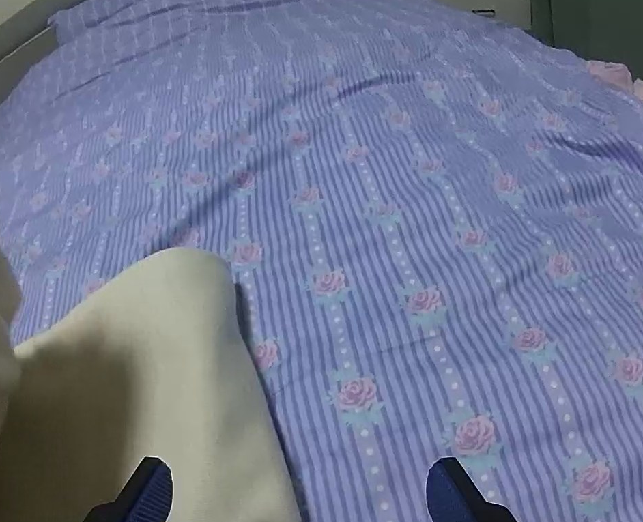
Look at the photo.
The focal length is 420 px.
[INFO] pixel (309,462) vs pixel (256,263) farther: Pixel (256,263).
[INFO] pixel (252,501) observed depth: 154 mm.
[INFO] range to pixel (605,93): 363 mm.
[INFO] farthest of pixel (604,212) and pixel (116,41): Pixel (116,41).
[INFO] pixel (409,192) camera depth: 312 mm.
[INFO] distance between pixel (309,462) and pixel (256,263): 145 mm.
[INFO] true distance pixel (604,212) to pixel (116,41): 1221 mm.
